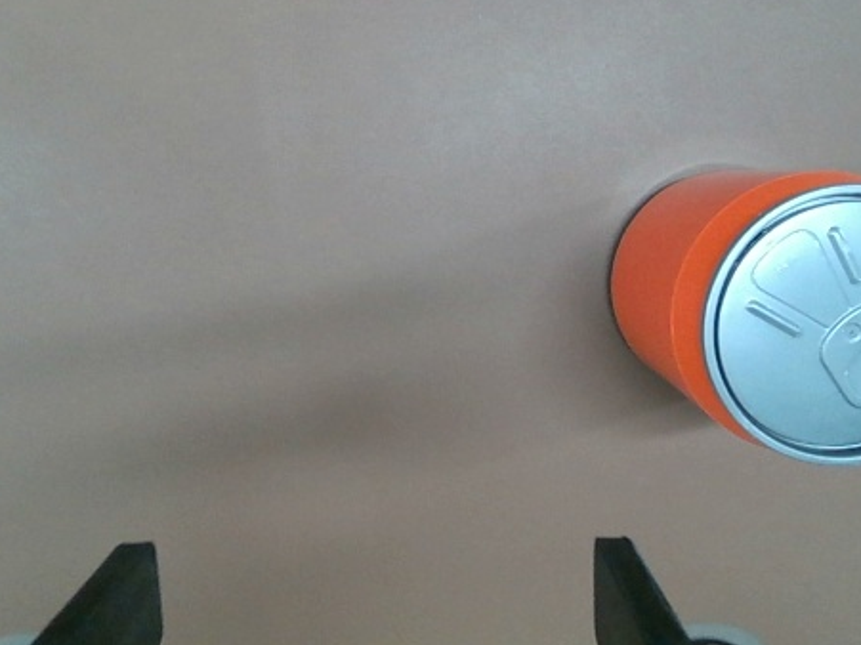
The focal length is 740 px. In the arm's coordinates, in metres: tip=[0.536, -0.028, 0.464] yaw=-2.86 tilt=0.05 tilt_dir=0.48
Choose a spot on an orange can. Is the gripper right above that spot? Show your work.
Orange can: pixel (802, 321)
Spot straight below the gripper: (435, 282)
Gap right in the image ≈ 0.215 m
Gap up in the image ≈ 0.002 m
Image right, in the arm's axes = (cos(yaw), sin(yaw)) = (cos(-2.86), sin(-2.86)) = (-0.961, -0.278)
Image up, in the arm's axes = (-sin(yaw), cos(yaw)) = (0.278, -0.961)
Move = gap right · image right + gap up · image up = 0.215 · (-0.961, -0.278) + 0.002 · (0.278, -0.961) = (-0.206, -0.062) m
Goal = tip + move = (0.536, -0.028) + (-0.206, -0.062) = (0.330, -0.090) m
Distance to move = √((-0.206)² + (-0.062)²) = 0.215 m
Lined up (within 0.02 m)? 0.215 ≥ 0.02, so no
